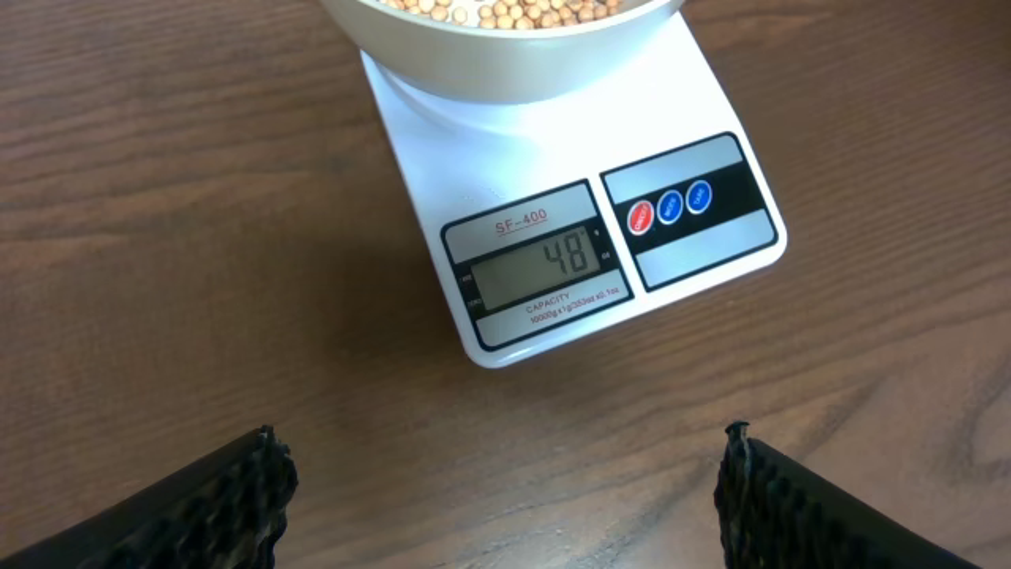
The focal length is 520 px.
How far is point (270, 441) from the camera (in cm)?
9.2
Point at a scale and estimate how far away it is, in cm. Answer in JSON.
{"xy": [591, 196], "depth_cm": 22.1}
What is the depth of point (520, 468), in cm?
21.1
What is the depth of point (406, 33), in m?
0.147
